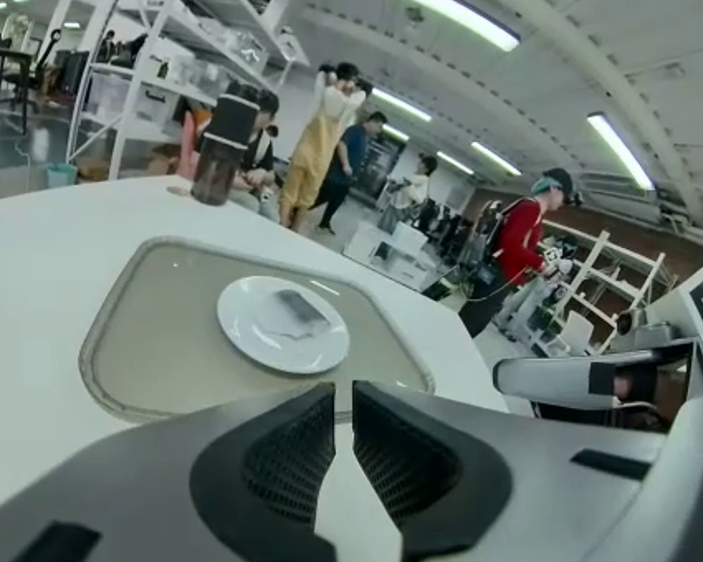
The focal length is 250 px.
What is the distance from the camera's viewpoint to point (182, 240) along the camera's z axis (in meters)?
0.312

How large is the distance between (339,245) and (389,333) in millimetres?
2775

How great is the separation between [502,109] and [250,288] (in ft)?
14.026

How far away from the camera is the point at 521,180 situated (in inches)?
163.16

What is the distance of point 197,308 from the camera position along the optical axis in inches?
9.43

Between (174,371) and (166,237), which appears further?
(166,237)

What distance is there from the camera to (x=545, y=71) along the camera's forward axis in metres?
1.755

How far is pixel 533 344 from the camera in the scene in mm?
3083

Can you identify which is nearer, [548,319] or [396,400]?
[396,400]

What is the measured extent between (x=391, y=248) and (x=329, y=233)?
0.900m

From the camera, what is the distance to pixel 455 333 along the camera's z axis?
515mm

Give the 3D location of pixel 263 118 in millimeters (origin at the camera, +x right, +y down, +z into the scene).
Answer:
(-536, -991, 1291)

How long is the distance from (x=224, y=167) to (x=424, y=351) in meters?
0.513

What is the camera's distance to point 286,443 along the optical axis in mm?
78

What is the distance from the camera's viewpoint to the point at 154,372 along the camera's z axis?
16.1 cm

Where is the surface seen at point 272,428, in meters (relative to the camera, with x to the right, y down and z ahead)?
(-0.025, 0.048, 0.074)

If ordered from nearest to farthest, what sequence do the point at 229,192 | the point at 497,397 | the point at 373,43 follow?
1. the point at 497,397
2. the point at 229,192
3. the point at 373,43

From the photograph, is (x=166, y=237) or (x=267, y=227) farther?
(x=267, y=227)

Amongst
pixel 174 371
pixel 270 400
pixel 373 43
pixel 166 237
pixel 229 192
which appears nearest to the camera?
pixel 270 400

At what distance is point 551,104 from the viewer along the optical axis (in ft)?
7.229

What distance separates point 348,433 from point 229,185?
512 mm

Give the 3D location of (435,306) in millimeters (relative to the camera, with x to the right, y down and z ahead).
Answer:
(206, 65, 600)

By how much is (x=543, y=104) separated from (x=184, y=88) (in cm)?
394.4
